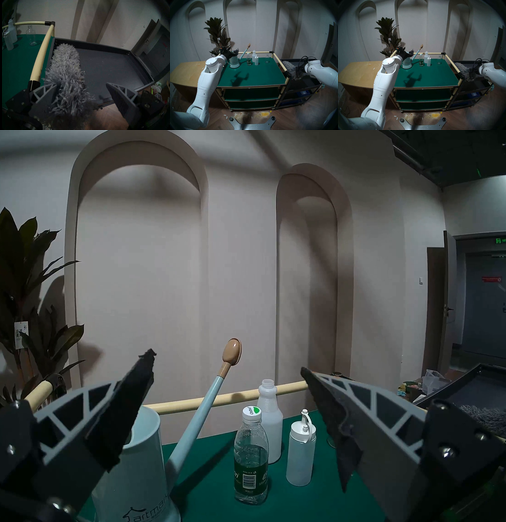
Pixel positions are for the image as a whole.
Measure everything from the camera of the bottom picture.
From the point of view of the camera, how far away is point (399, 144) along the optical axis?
2.29 metres

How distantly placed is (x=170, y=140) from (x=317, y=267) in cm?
150.9

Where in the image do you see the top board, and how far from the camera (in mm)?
(295,508), 372 mm

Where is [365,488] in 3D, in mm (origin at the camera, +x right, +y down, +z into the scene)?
(230, 327, 408)

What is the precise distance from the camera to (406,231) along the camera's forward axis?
268.8 cm

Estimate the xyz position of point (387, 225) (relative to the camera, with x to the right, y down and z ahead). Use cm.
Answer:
(138.5, -99.7, 210.8)

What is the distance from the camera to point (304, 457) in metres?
0.42

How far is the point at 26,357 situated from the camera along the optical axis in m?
0.84

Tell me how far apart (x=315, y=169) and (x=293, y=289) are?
1018mm

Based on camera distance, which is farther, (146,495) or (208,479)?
(208,479)

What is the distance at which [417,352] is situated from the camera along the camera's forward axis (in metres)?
3.05

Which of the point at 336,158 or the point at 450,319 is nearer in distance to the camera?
the point at 336,158

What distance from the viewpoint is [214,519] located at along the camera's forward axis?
339 millimetres

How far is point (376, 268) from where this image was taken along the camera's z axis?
6.738 ft

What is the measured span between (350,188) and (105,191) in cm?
194.8

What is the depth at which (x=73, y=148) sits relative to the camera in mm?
886

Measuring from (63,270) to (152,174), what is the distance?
0.84 meters

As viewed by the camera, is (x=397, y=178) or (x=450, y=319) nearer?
(x=397, y=178)
